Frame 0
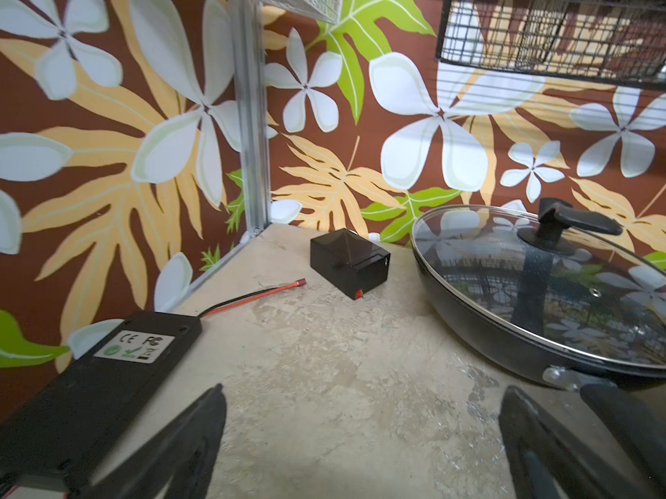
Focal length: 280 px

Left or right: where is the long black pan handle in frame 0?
right

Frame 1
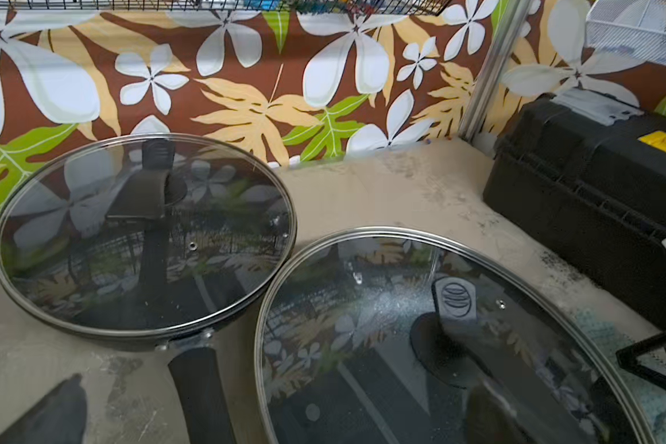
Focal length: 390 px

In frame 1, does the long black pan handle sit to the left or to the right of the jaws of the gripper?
left

